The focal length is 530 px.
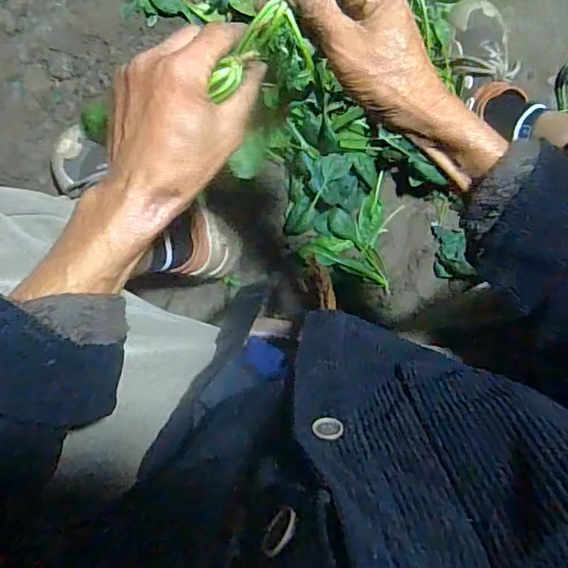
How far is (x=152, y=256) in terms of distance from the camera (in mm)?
549

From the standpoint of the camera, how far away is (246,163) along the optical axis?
38.7 centimetres

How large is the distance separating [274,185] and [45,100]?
303 mm

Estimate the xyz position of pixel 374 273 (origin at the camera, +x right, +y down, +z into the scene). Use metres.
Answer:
(0.124, -0.021, 0.717)

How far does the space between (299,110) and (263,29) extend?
336mm

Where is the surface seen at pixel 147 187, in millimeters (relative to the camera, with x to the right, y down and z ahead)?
(-76, -57, 297)

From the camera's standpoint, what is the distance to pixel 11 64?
0.629m

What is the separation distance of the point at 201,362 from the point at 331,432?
0.170 meters

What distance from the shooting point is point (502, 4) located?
0.690m

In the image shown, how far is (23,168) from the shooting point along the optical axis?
64.7 centimetres

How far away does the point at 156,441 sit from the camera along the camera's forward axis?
0.401 m

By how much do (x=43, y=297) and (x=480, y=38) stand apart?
595mm

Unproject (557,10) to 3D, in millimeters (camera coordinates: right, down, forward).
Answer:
(414, -412, 709)

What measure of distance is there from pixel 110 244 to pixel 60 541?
6.93 inches

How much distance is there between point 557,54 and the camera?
70.4cm

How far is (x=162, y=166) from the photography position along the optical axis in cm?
29.4

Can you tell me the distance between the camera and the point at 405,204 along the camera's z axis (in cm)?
70.7
